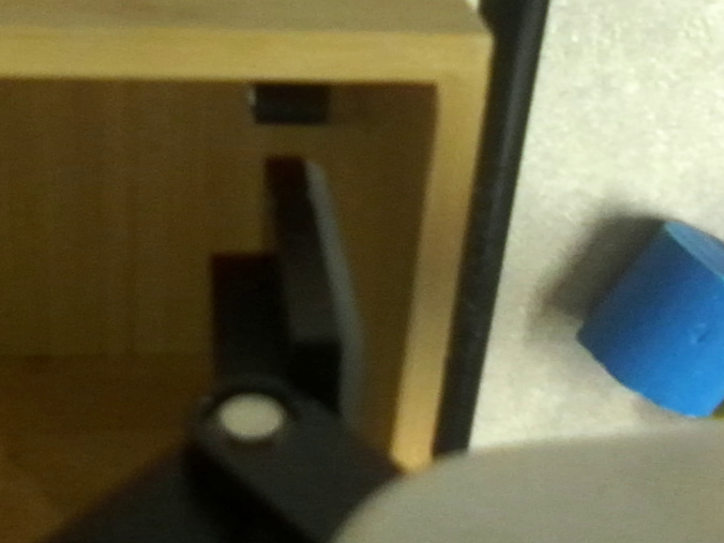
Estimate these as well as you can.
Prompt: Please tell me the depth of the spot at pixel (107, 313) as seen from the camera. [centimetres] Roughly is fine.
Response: 30 cm.

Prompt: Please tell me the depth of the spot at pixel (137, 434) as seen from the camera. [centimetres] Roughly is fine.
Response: 28 cm.

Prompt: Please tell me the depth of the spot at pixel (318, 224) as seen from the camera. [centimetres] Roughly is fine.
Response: 13 cm.

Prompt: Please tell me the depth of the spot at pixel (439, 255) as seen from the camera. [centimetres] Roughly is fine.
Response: 14 cm.

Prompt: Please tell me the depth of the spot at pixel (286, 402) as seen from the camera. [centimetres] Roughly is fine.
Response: 11 cm.

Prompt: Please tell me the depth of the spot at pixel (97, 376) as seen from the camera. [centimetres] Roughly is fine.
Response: 30 cm.

